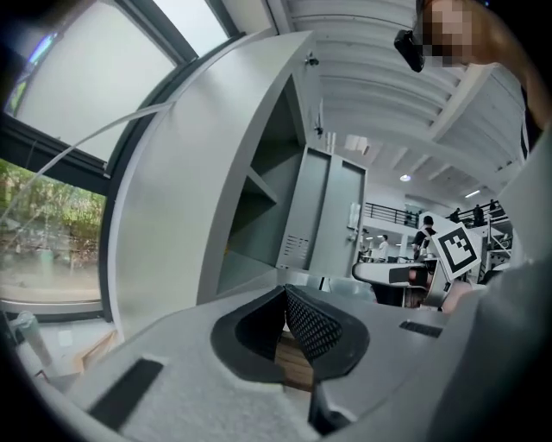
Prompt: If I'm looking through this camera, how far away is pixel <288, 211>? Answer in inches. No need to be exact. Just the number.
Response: 16

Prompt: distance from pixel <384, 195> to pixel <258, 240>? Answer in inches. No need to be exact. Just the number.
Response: 200

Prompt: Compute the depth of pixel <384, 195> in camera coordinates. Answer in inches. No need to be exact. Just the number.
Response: 149

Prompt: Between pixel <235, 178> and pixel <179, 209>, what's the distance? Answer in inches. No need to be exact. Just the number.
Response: 3

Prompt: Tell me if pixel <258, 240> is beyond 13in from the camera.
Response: Yes

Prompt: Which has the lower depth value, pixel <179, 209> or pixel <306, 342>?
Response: pixel <306, 342>

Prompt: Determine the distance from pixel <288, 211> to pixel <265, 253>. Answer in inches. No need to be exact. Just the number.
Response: 6

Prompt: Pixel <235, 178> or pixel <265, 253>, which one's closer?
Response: pixel <235, 178>

